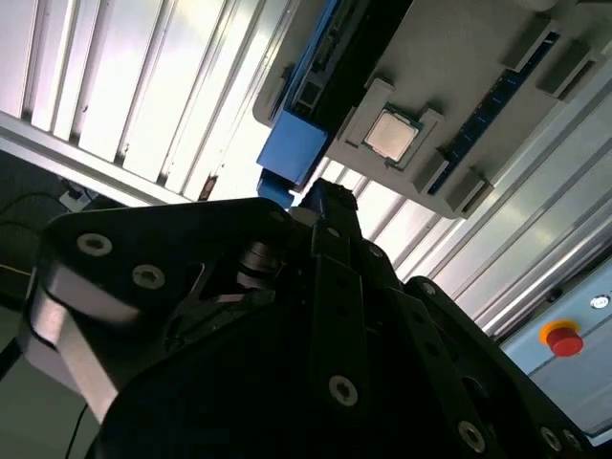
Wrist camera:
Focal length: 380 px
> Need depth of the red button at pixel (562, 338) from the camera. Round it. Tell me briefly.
About 36 cm.
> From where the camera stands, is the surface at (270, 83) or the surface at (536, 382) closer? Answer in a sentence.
It looks like the surface at (270, 83) is nearer.
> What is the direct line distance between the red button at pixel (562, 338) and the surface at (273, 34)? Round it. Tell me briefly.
Around 38 cm.
